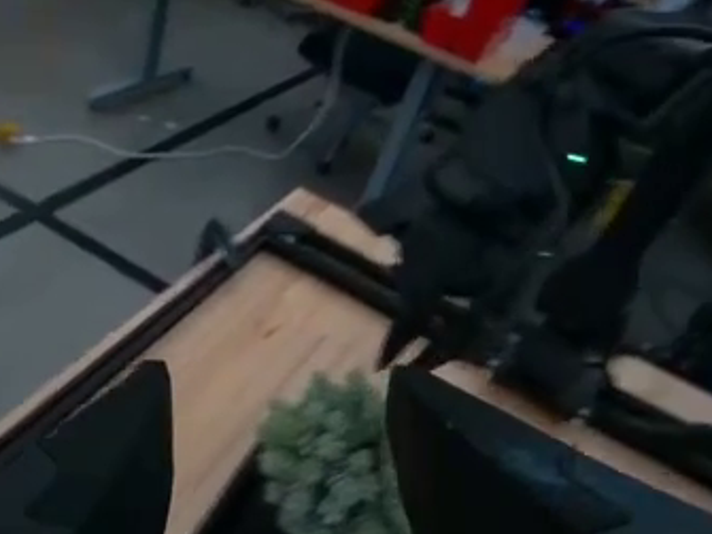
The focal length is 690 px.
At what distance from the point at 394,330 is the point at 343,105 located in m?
2.69

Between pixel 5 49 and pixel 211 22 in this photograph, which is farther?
pixel 211 22

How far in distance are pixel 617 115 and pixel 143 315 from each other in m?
0.48

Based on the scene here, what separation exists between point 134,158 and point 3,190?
0.59 m

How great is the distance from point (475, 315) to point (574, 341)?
37.7 cm

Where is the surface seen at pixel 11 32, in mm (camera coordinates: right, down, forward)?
(-1729, -1189, 3246)

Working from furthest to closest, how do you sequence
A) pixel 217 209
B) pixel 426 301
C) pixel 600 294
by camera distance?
pixel 217 209
pixel 600 294
pixel 426 301

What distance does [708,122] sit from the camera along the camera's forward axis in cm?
65.3

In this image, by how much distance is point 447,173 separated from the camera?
16.89 inches

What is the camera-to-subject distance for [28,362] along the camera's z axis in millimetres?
1676

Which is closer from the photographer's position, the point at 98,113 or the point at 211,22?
the point at 98,113

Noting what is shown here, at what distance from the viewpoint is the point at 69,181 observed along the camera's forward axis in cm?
241.3

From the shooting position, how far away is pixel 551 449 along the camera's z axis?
81mm

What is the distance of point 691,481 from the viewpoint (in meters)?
0.81

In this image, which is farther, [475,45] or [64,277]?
[475,45]

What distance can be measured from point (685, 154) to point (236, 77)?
328.5 cm

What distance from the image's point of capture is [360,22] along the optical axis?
2.25m

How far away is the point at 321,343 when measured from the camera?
78.3cm

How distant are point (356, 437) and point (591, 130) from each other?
0.23m

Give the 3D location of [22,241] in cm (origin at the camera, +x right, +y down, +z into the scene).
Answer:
(-105.8, -8.4, 204.8)

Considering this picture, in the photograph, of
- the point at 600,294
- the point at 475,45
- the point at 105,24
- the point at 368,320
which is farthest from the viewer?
the point at 105,24

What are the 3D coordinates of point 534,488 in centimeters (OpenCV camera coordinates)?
(1.7, 2.2, 7.1)

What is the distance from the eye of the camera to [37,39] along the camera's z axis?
329.3 cm
